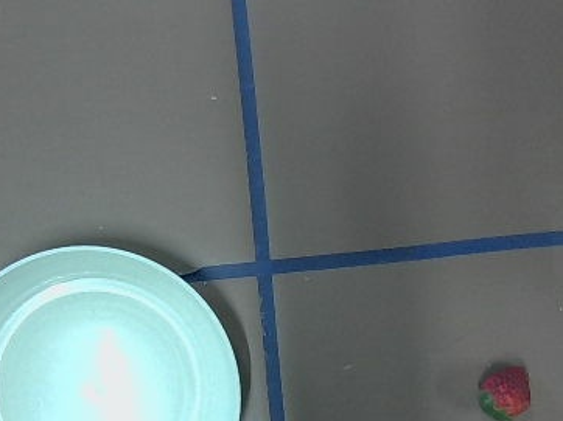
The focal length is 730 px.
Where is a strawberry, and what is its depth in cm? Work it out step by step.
Location: (503, 392)
Endpoints: (504, 367), (504, 420)
Apparent size = 420 - 367 = 53 px
Physical size: about 3.6 cm
Depth = focal length * physical size / apparent size = 730 * 3.6 / 53 = 49.6 cm
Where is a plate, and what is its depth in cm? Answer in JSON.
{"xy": [86, 351], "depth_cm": 48.8}
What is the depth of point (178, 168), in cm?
48.1
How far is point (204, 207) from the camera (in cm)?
48.3
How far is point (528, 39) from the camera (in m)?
0.475
